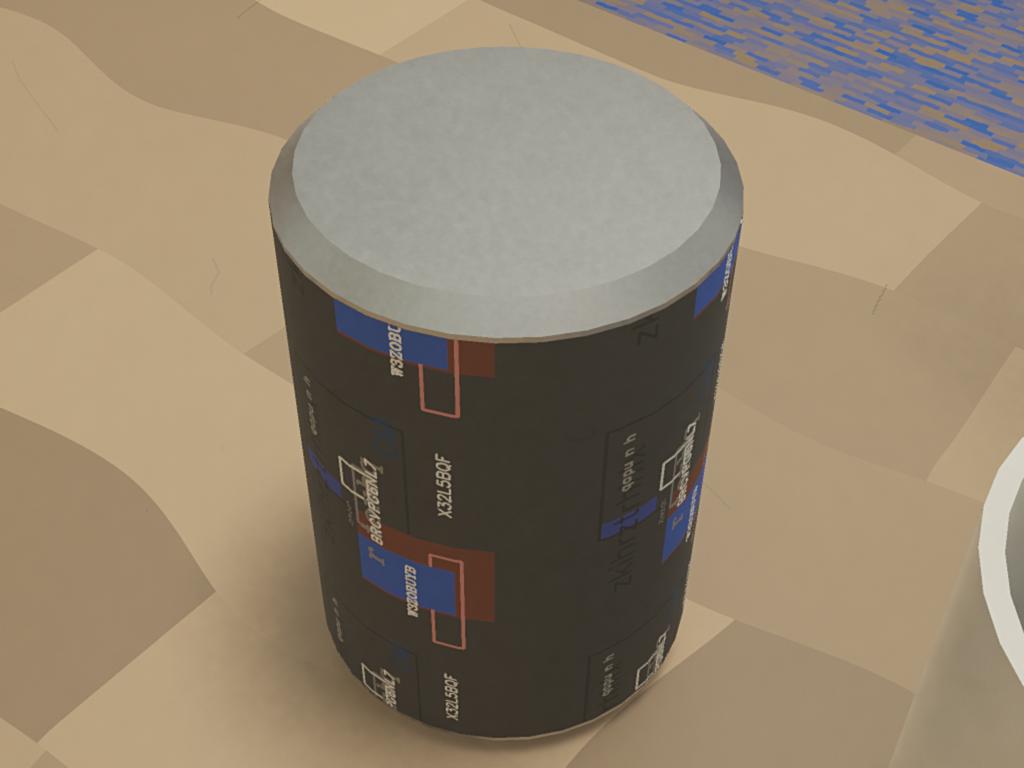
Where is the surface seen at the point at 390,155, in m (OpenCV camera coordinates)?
(-0.019, -0.035, 0.219)

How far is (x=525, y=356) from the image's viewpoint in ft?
0.649

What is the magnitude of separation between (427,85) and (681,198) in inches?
1.96

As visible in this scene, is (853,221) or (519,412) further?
(853,221)

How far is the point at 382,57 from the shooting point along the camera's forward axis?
1.468 ft

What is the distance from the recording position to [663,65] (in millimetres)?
445

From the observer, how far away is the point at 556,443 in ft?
0.693

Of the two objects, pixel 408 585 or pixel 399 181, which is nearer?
pixel 399 181

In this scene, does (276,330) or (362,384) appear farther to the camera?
(276,330)

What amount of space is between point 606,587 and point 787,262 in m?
0.161

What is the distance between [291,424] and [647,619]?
0.111 m

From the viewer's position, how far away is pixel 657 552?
245mm

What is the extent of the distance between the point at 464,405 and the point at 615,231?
0.110 ft

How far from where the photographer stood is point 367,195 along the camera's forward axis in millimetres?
212

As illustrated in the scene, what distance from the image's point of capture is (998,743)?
0.525ft

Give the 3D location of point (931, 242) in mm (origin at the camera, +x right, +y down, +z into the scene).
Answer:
(113, -38, 382)

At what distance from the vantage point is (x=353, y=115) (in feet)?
0.745
